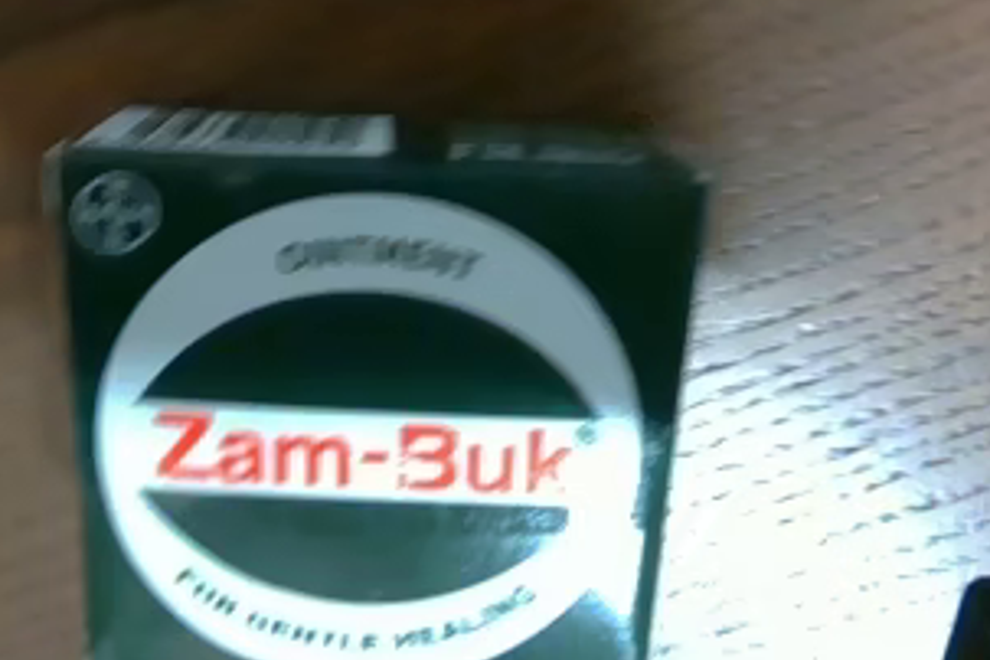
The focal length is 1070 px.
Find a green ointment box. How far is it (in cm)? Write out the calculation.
Pixel: (383, 295)
Endpoints: (78, 401), (676, 406)
Apparent span = √((676 − 78)² + (406 − 401)²) = 598 px
True span ≈ 6.0 cm
Depth = focal length × true span ÷ apparent span = 1070 × 6.0 ÷ 598 = 10.7 cm
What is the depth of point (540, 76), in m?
0.125
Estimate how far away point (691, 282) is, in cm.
10.4
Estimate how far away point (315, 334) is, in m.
0.105
